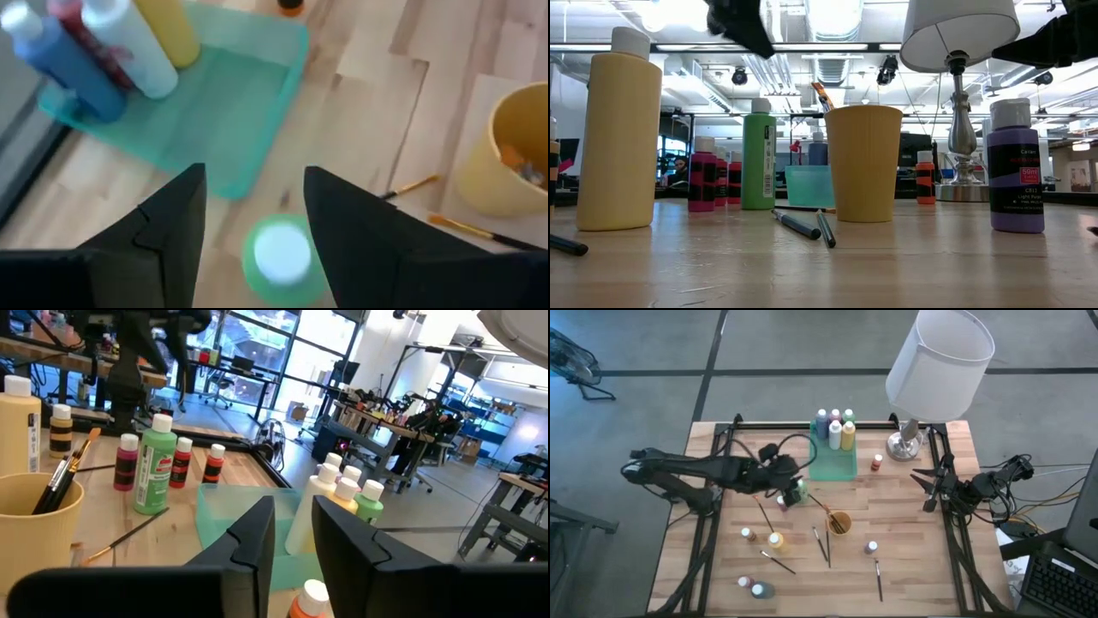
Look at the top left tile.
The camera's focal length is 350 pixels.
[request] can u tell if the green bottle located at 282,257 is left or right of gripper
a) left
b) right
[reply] b
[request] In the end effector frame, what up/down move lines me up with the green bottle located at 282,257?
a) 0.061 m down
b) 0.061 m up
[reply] a
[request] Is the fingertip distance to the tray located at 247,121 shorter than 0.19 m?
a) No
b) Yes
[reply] a
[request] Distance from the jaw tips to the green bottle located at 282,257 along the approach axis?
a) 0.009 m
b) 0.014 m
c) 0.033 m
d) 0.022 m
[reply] c
